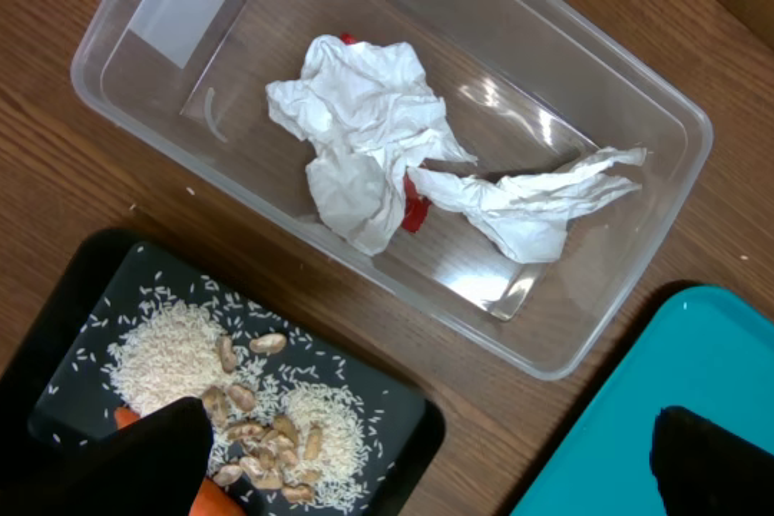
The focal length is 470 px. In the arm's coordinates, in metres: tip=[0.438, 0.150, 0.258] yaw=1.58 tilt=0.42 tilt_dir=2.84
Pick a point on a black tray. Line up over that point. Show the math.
Black tray: pixel (60, 403)
Going straight down, the gripper lands at: (387, 288)
Gap right in the picture ≈ -0.231 m
Gap up in the picture ≈ -0.084 m
Picture right, in the arm's axes = (cos(yaw), sin(yaw)) = (cos(1.58), sin(1.58)) = (-0.009, 1.000)
Picture up, in the arm's axes = (-sin(yaw), cos(yaw)) = (-1.000, -0.009)
Move = gap right * picture right + gap up * picture up = -0.231 * (-0.009, 1.000) + (-0.084) * (-1.000, -0.009) = (0.086, -0.230) m
Goal = tip + move = (0.438, 0.150) + (0.086, -0.230) = (0.524, -0.080) m
Distance to move = sqrt(0.086^2 + (-0.230)^2) = 0.246 m
Lined up before moving (within 0.02 m)? 0.246 >= 0.02, so no
